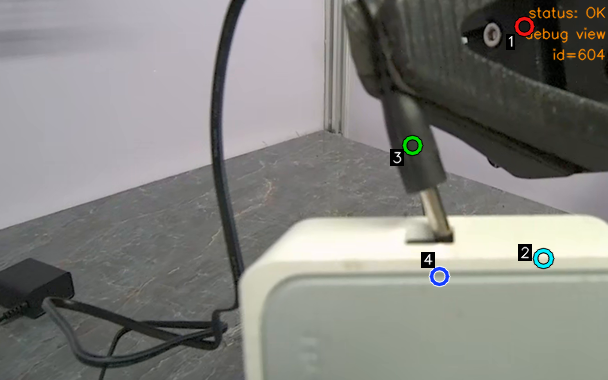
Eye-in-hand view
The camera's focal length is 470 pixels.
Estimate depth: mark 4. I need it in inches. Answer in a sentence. It's 3 inches away.
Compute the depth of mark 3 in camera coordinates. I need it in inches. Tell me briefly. Roughly 3 inches from the viewpoint.
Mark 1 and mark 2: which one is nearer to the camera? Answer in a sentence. It's mark 2.
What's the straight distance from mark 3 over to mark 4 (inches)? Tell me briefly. Estimated: 1 inch.
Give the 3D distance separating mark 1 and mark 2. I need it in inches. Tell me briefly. About 3 inches, straight-line.
